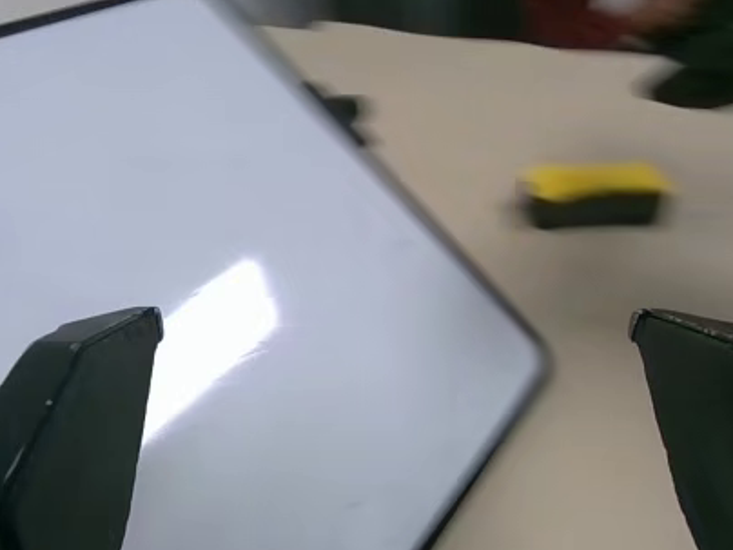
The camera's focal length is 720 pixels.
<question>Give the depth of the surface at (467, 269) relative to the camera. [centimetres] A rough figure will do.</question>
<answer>28 cm</answer>
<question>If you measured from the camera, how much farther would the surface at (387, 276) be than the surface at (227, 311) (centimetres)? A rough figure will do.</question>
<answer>4 cm</answer>
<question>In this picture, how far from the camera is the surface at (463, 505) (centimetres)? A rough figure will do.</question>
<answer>24 cm</answer>
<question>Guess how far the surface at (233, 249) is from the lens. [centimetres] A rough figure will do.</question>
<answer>23 cm</answer>
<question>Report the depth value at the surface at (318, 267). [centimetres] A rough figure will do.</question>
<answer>25 cm</answer>
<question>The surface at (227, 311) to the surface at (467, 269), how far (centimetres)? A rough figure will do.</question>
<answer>11 cm</answer>
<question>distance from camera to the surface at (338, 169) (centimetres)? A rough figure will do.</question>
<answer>28 cm</answer>
